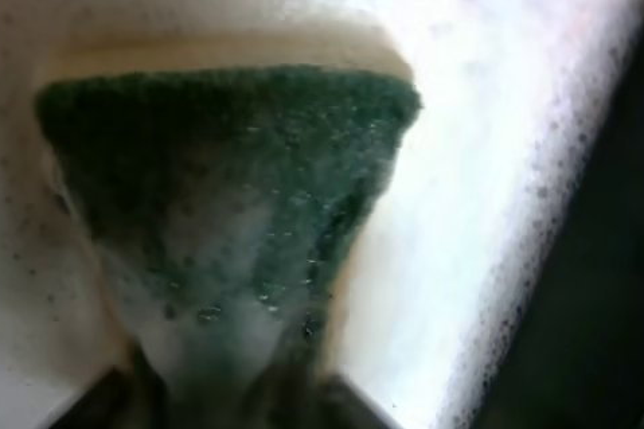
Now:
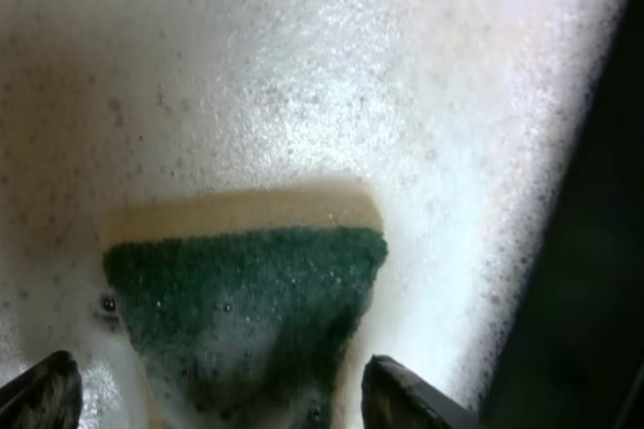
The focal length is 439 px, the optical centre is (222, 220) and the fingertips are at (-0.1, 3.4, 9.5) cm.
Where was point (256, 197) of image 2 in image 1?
[243, 37]
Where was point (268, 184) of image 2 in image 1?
[258, 27]
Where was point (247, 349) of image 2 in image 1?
[231, 231]
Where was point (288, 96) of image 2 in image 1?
out of view
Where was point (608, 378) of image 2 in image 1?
out of view
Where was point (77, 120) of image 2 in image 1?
out of view
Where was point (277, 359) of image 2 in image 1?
[269, 248]
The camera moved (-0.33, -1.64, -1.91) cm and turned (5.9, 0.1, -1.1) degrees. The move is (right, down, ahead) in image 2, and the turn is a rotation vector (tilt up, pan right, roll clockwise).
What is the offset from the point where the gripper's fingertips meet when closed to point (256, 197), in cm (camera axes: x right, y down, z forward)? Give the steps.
Match in image 1: (243, 37)
Lens distortion: small
Without the rotation = (243, 37) rotated by (-5.9, -0.1, 1.1) degrees = (244, 88)
Parallax in y = 88 − 197 = -109 px
Pixels from centre = 88 − 220 = -132 px
Depth = (focal length × move down − pixels from centre × move ahead) / parallax = (439 × (-1.64) − (-132) × (-1.91)) / (-109) = (-719.96 − 252.12) / (-109) = -972.08 / (-109) = 8.9 cm
Right of the camera = (x − centre x) × depth / focal length = (256 − 222) × 8.9 / 439 = 0.7 cm
Down from the camera = (y − centre y) × depth / focal length = (197 − 220) × 8.9 / 439 = -0.5 cm
From the fingertips = (right, down, depth) − fingertips = (0.7, -0.5, 8.9) − (-0.1, 3.4, 9.5) = (0.8, -3.9, -0.6) cm
Would the fingertips close on that exact spot? no
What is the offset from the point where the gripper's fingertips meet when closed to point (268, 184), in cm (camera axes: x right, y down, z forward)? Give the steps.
Match in image 1: (258, 27)
Lens distortion: small
Without the rotation = (258, 27) rotated by (-5.9, -0.1, 1.1) degrees = (259, 79)
Parallax in y = 79 − 184 = -105 px
Pixels from centre = 79 − 220 = -141 px
Depth = (focal length × move down − pixels from centre × move ahead) / parallax = (439 × (-1.64) − (-141) × (-1.91)) / (-105) = (-719.96 − 269.31) / (-105) = -989.27 / (-105) = 9.4 cm
Right of the camera = (x − centre x) × depth / focal length = (268 − 222) × 9.4 / 439 = 1.0 cm
Down from the camera = (y − centre y) × depth / focal length = (184 − 220) × 9.4 / 439 = -0.8 cm
From the fingertips = (right, down, depth) − fingertips = (1.0, -0.8, 9.4) − (-0.1, 3.4, 9.5) = (1.1, -4.2, -0.1) cm
Would the fingertips close on that exact spot? no
